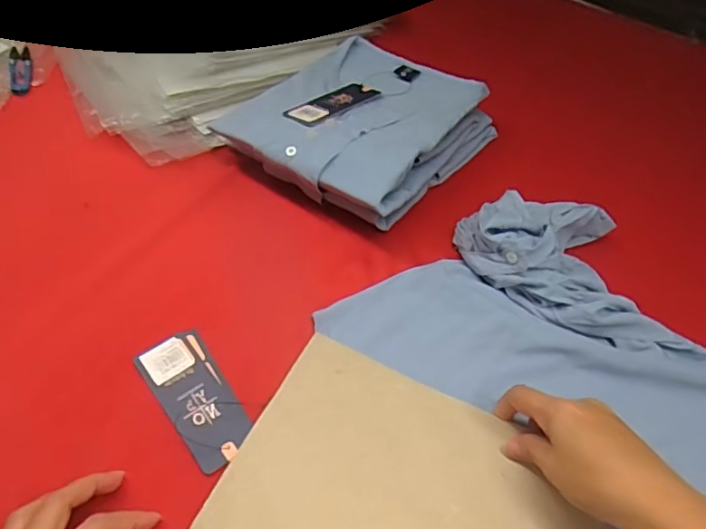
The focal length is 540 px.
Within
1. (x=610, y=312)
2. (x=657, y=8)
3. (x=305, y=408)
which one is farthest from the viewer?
(x=657, y=8)

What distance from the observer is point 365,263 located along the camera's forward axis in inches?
20.95

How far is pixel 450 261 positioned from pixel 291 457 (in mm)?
244

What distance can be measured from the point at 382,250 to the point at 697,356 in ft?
0.980

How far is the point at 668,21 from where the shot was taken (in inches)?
50.73

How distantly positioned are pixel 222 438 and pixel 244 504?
2.11 inches

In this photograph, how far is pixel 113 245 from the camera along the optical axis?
1.721 ft

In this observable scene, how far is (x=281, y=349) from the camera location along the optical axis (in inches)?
18.21

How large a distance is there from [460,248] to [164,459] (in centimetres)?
32.5

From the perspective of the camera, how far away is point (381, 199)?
50.2cm

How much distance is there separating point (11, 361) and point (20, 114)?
1.117ft

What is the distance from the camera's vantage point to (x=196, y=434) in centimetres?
40.9

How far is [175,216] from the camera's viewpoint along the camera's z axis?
55.7cm

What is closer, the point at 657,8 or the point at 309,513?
the point at 309,513

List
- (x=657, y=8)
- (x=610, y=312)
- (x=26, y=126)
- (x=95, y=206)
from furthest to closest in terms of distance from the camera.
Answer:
(x=657, y=8), (x=26, y=126), (x=95, y=206), (x=610, y=312)

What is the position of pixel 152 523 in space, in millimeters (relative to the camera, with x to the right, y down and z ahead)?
(-132, 170, 356)

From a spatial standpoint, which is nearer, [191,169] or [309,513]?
[309,513]

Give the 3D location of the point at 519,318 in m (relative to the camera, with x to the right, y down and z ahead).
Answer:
(0.151, 0.049, 0.490)

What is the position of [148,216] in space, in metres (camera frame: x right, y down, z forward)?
(-0.209, -0.049, 0.552)

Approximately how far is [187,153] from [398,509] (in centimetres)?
43.2

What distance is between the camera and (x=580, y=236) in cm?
57.5

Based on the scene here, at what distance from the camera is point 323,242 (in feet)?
1.794

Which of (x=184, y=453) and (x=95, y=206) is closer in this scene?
(x=184, y=453)
